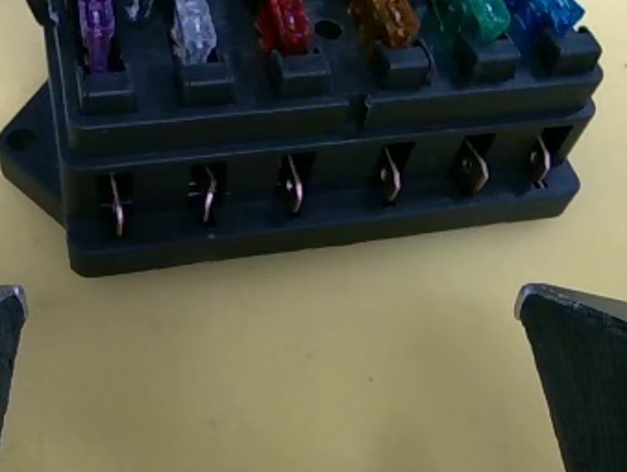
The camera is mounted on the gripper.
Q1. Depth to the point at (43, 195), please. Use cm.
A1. I'd say 12.4 cm.

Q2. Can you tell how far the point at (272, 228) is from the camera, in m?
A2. About 0.126 m from the camera.

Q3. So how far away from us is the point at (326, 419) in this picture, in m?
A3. The depth is 0.114 m.

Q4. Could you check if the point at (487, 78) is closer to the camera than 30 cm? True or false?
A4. True

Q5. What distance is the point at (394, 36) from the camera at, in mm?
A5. Roughly 120 mm from the viewpoint.

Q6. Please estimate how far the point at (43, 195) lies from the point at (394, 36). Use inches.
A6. Just about 2.6 in.

